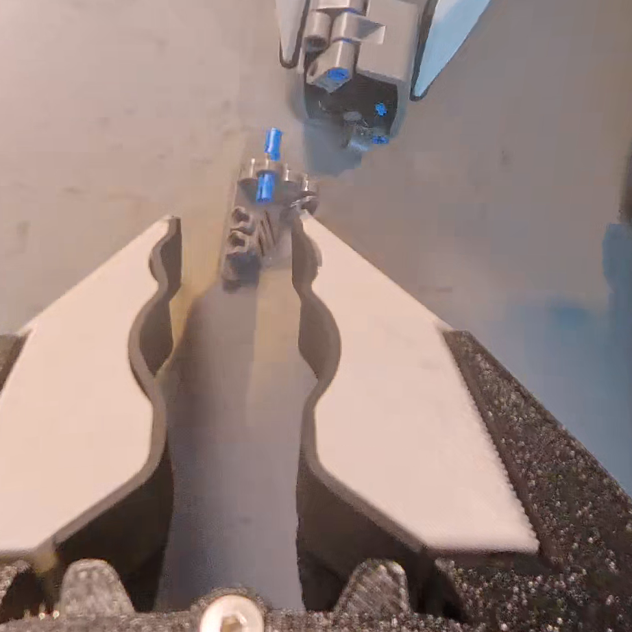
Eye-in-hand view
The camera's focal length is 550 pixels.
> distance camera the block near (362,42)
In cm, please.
14.9cm.
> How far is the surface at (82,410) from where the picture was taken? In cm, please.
7.7cm.
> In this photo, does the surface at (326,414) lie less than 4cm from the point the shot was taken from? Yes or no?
No.
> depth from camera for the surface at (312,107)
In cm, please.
17.5cm.
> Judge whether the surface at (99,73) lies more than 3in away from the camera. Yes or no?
Yes.
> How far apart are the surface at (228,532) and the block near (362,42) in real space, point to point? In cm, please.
13.8cm.
